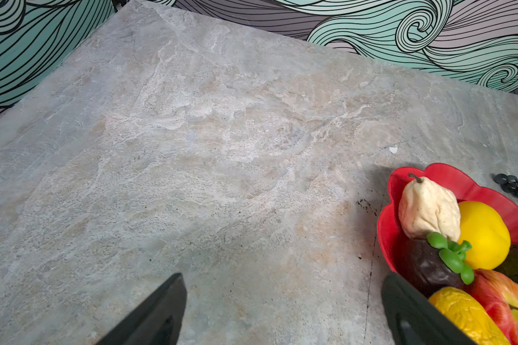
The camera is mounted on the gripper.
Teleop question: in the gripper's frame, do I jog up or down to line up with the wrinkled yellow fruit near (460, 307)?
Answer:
down
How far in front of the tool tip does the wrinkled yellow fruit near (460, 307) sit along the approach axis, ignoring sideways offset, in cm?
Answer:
4.9
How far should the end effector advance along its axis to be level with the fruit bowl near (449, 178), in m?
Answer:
0.208
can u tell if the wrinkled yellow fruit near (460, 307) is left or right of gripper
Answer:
right
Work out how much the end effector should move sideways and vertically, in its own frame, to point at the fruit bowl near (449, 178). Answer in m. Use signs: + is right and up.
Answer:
0.246, -0.083
